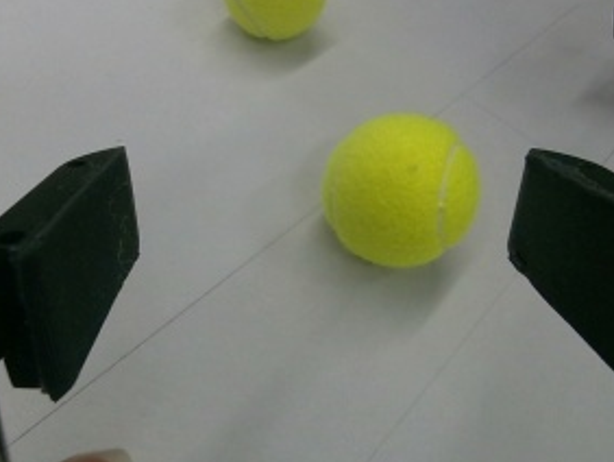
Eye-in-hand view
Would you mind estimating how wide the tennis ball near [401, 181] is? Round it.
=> 6 cm.
